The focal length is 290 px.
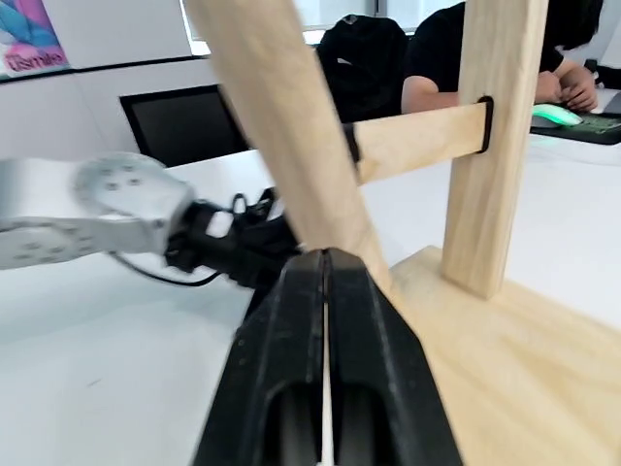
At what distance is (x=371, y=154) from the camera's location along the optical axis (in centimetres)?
14.2

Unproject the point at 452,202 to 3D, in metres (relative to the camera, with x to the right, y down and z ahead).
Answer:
(0.097, -0.032, 0.208)

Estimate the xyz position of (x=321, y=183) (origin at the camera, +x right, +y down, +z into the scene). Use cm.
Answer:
(0.3, -2.7, 12.2)

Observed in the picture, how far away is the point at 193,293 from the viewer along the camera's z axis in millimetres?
261

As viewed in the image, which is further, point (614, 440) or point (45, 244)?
point (45, 244)

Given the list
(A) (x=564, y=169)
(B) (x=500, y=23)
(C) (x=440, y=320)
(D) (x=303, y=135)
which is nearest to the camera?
(D) (x=303, y=135)

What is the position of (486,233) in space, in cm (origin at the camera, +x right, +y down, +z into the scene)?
(11.5, -0.9, 19.8)

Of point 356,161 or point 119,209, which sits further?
point 119,209

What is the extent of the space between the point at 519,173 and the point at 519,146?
0.017 metres

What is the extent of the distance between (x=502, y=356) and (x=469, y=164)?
0.120m

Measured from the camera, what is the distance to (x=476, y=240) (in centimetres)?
20.5

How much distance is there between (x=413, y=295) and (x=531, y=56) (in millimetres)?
158

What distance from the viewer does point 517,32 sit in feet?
0.466

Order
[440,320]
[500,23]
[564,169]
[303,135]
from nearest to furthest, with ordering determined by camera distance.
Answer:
[303,135] < [500,23] < [440,320] < [564,169]

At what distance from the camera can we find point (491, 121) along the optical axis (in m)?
0.168

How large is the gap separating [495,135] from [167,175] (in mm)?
210

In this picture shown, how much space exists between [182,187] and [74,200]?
0.061 metres

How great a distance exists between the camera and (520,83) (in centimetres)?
15.1

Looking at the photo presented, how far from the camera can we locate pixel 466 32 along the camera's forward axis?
0.159m

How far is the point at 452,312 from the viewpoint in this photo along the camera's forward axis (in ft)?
0.692

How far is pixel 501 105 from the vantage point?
0.161 metres

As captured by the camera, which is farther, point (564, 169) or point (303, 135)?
point (564, 169)

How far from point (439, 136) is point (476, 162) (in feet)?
0.145
